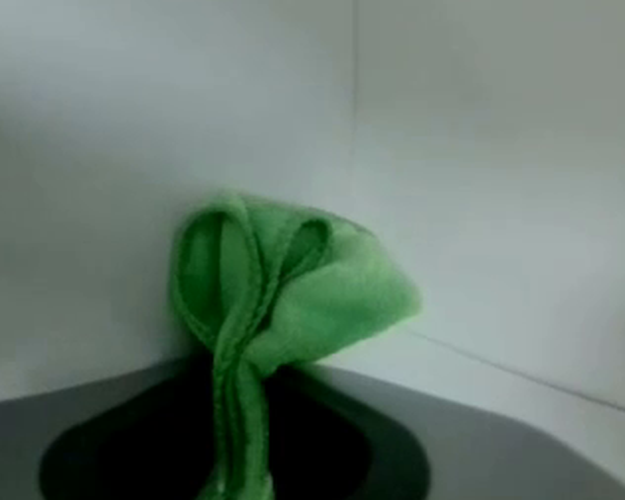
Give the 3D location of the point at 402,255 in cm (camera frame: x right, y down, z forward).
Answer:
(5.6, 0.4, 18.8)

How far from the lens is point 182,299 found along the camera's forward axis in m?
0.10

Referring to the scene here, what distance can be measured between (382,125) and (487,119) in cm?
5.5

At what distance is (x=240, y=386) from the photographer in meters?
0.09

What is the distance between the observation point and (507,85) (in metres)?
0.13

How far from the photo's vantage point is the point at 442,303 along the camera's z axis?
0.19 m

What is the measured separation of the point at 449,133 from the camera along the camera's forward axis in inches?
5.91

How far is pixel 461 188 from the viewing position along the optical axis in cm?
15.9

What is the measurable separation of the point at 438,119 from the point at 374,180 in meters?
0.05

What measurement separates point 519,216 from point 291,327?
0.13 metres

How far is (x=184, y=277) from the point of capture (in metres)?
0.10

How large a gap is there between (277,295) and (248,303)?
0.036 feet

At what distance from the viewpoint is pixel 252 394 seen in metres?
0.09

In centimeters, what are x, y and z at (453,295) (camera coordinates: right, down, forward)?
(8.8, 2.9, 18.6)

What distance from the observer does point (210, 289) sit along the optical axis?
105mm

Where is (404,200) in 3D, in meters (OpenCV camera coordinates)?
(0.054, -0.028, 0.174)
